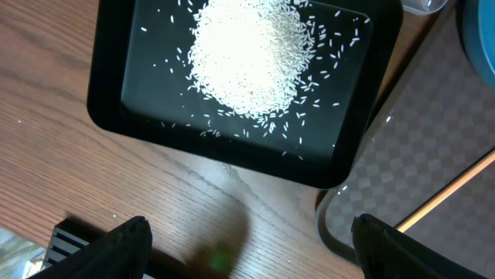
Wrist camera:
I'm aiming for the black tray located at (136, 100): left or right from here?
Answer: left
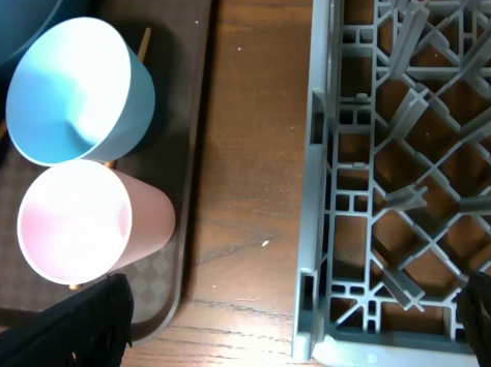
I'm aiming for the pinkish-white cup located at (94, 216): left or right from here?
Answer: left
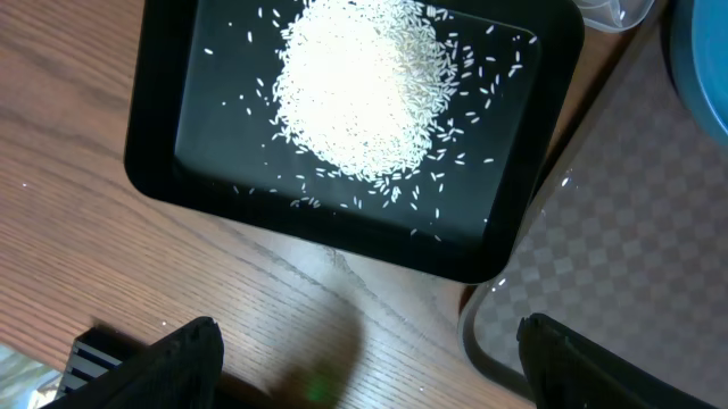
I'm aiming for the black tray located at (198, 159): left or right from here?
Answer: left
